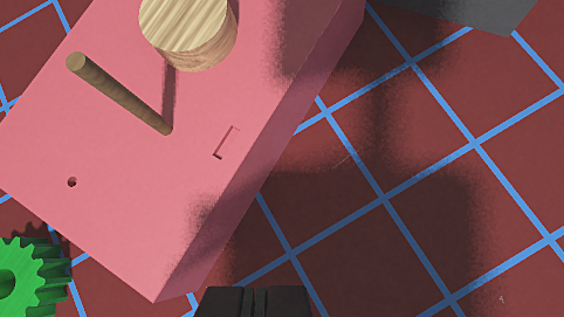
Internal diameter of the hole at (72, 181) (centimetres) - 0.4 centimeters
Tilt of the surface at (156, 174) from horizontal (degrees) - 0 deg
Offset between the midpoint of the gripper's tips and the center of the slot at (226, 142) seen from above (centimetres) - 6.2 centimeters
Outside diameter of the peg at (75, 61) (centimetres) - 0.6 centimeters
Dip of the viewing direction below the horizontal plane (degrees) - 76 deg
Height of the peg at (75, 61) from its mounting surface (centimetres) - 6.4 centimeters
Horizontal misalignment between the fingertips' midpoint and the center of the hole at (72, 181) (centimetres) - 9.8 centimeters
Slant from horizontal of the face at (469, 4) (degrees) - 90 deg
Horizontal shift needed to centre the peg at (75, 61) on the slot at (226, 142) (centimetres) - 2.7 centimeters
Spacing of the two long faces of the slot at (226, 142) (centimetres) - 0.4 centimeters
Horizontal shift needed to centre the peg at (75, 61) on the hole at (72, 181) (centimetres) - 4.5 centimeters
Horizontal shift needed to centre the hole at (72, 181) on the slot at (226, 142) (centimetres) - 6.7 centimeters
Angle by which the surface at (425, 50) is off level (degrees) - 0 deg
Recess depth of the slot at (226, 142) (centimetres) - 0.3 centimeters
